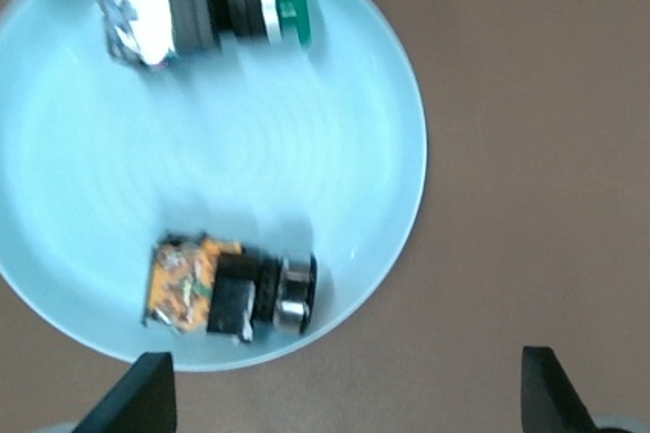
### What's the straight-line gap from fingertip to the light blue plate at (283, 147)?
125 millimeters

